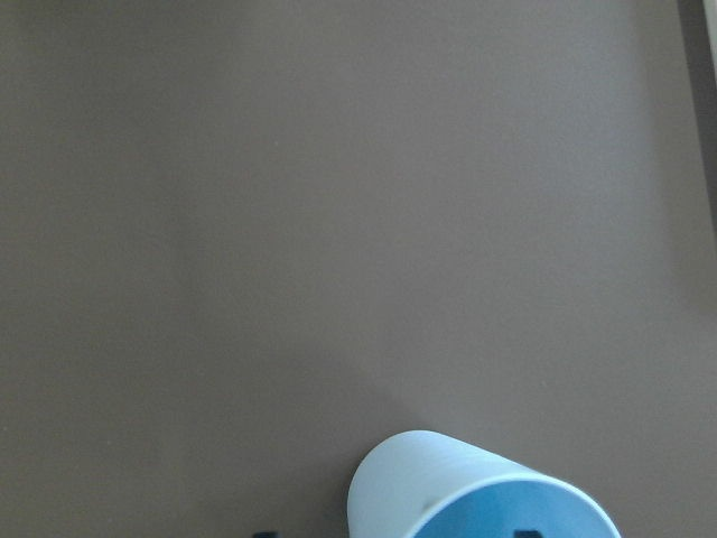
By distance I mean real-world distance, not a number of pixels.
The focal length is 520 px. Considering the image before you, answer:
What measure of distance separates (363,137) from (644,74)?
0.470ft

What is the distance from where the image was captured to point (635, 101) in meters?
0.247

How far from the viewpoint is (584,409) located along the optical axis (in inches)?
9.28

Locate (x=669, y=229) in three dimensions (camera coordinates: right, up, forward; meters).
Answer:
(0.148, 0.020, 0.248)

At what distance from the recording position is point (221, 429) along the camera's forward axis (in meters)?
0.202

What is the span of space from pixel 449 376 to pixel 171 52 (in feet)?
0.565

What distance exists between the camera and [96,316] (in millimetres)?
194

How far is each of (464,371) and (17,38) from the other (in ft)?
0.712

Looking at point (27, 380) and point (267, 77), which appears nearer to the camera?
point (27, 380)

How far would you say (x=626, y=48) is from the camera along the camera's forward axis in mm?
247

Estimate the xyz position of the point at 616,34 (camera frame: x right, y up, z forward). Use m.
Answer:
(0.122, 0.113, 0.246)

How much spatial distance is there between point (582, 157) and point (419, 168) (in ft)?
0.259

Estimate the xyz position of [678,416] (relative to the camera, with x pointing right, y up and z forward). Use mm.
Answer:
(151, -68, 246)

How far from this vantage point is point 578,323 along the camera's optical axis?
236 mm

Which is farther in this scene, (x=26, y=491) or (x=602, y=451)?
(x=602, y=451)

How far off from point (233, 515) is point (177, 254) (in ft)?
0.338

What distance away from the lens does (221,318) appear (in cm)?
20.3

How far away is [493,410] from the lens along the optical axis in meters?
0.226

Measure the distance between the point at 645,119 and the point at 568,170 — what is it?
50mm

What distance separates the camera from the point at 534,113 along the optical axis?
0.235 metres

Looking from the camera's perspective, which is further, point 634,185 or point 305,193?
point 634,185
